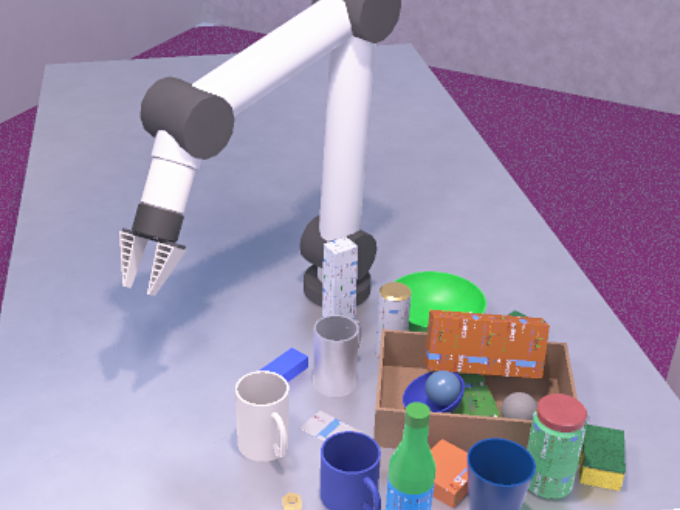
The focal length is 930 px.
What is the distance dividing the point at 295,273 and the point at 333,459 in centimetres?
54.8

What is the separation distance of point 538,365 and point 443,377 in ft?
0.526

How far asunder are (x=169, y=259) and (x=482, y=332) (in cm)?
49.6

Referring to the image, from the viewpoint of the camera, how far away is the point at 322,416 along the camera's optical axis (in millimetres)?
1479

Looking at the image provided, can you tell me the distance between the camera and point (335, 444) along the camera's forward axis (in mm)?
1334

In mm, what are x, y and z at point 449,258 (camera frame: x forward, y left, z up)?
(1888, -220, -6)

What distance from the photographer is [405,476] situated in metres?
1.180

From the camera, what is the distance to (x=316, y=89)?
2617 mm

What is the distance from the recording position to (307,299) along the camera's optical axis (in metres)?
1.751

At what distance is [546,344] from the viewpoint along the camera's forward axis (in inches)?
58.08

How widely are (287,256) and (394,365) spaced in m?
0.397

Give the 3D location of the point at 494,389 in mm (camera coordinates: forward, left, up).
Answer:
(1543, -253, -221)

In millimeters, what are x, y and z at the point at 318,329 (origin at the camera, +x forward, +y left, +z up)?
(1510, 35, -120)

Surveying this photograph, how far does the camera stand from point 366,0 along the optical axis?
1.439 metres

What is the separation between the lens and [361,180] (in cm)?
163.8

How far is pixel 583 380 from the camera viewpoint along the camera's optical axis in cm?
157.5

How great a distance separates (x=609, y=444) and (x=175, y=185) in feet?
2.436
